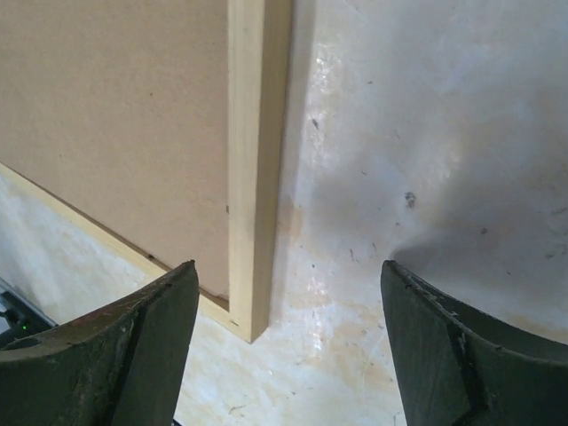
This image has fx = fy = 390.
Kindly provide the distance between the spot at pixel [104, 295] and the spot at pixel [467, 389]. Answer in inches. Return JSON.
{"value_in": 13.6}
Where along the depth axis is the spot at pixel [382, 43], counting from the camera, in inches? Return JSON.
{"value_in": 4.6}
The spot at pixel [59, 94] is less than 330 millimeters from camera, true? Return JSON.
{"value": true}
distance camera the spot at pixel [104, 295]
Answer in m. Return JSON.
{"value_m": 0.353}
